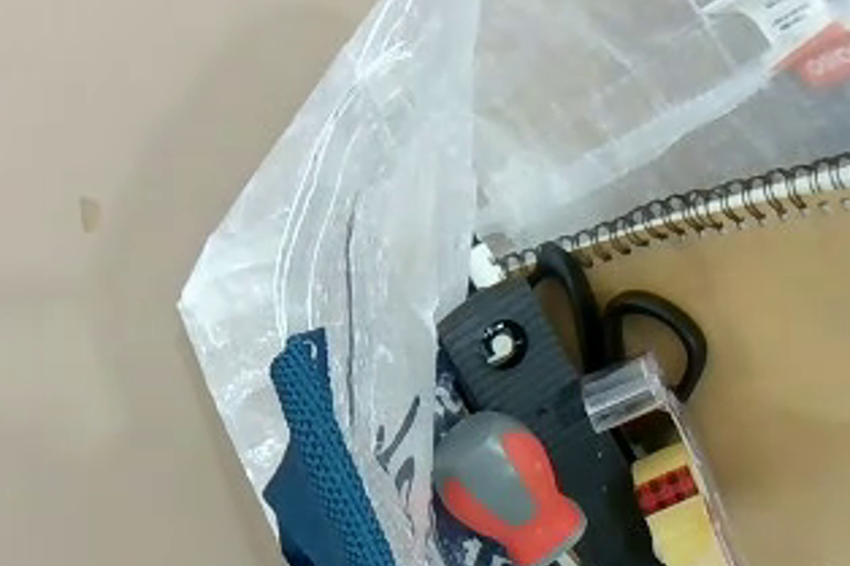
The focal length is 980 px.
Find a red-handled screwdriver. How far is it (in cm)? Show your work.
Location: (494, 483)
Endpoints: (450, 432), (566, 549)
Size in pixels = √((566 − 450)² + (549 − 432)²) = 165 px
Real size ≈ 4.5 cm
Distance = focal length × real size ÷ size in pixels = 980 × 4.5 ÷ 165 = 26.7 cm
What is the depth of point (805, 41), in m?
0.217
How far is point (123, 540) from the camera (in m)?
0.353
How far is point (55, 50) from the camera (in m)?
0.352
